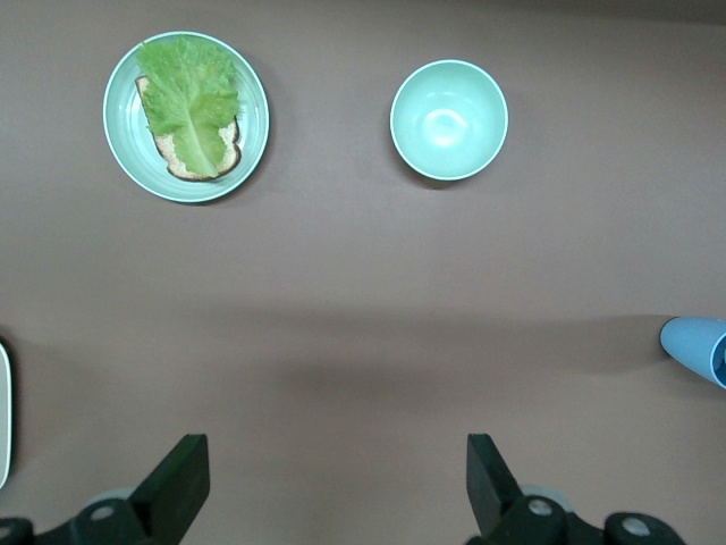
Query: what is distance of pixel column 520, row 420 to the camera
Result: 60.4 centimetres from the camera.
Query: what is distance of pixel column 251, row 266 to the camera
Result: 57.3 centimetres from the camera.
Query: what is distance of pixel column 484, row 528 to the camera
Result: 11.9 centimetres from the camera.
